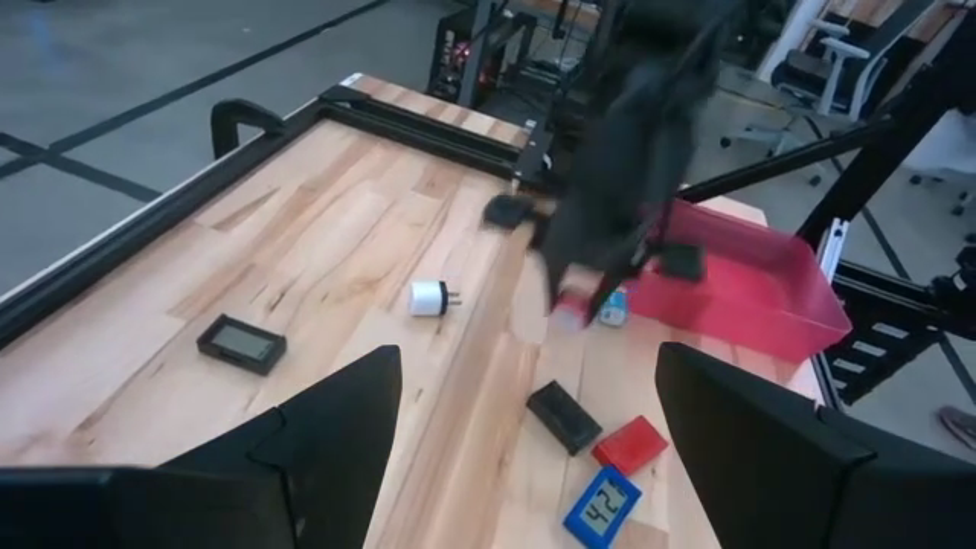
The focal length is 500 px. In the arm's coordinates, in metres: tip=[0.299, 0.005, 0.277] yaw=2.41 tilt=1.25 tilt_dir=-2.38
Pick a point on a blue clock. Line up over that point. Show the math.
Blue clock: at (604, 505)
Spot straight below the gripper: below the picture
Error right in the picture ~ 0.142 m
Error up in the picture ~ 0.118 m
Picture right, in the arm's axes = (cos(yaw), sin(yaw)) = (cos(2.41), sin(2.41)) = (-0.744, 0.668)
Picture up, in the arm's axes = (-sin(yaw), cos(yaw)) = (-0.668, -0.744)
Move = error right * picture right + error up * picture up = 0.142 * (-0.744, 0.668) + 0.118 * (-0.668, -0.744) = (-0.184, 0.007) m
Goal = tip + move = (0.299, 0.005) + (-0.184, 0.007) = (0.115, 0.012) m
Length of the move = sqrt((-0.184)**2 + 0.007**2) = 0.184 m
Already lined up (within 0.02 m)? 0.184 >= 0.02, so no
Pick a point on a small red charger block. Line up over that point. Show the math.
Small red charger block: at (632, 447)
Spot straight below the gripper: below the picture
Error right in the picture ~ 0.175 m
Error up in the picture ~ 0.170 m
Picture right, in the arm's axes = (cos(yaw), sin(yaw)) = (cos(2.41), sin(2.41)) = (-0.744, 0.668)
Picture up, in the arm's axes = (-sin(yaw), cos(yaw)) = (-0.668, -0.744)
Move = error right * picture right + error up * picture up = 0.175 * (-0.744, 0.668) + 0.170 * (-0.668, -0.744) = (-0.244, -0.010) m
Goal = tip + move = (0.299, 0.005) + (-0.244, -0.010) = (0.055, -0.005) m
Length of the move = sqrt((-0.244)**2 + (-0.010)**2) = 0.244 m
Already lined up (within 0.02 m)? 0.244 >= 0.02, so no
